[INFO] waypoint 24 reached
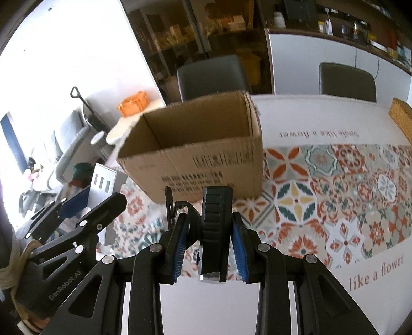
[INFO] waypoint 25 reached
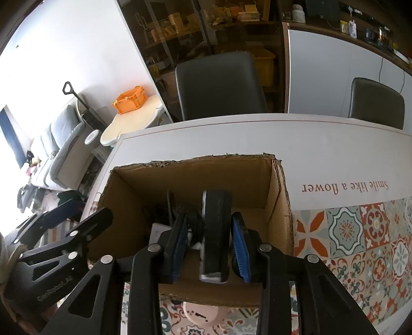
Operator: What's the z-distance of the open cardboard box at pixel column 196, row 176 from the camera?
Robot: ~0.214 meters
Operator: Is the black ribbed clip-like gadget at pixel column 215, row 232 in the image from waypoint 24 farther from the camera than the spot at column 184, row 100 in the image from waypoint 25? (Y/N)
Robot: N
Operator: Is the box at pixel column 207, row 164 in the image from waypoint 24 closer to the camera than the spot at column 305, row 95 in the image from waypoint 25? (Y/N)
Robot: Y
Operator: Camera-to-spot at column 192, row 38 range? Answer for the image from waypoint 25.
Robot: ~0.750 meters
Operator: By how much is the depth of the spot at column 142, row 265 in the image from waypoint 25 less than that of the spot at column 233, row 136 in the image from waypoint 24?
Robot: 0.309 meters
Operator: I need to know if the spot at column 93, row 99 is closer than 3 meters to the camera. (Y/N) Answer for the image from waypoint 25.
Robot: Y
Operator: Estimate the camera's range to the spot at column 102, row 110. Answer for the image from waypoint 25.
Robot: ~1.573 meters
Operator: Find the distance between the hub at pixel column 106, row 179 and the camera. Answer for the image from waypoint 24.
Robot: ~0.130 meters
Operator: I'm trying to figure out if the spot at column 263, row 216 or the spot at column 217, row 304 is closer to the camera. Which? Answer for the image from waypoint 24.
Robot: The spot at column 217, row 304
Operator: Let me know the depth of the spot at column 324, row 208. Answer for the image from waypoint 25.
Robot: ~0.246 meters
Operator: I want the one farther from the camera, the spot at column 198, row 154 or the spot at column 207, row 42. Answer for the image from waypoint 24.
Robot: The spot at column 207, row 42
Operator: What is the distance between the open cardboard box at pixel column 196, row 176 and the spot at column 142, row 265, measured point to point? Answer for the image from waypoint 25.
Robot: ~0.158 meters
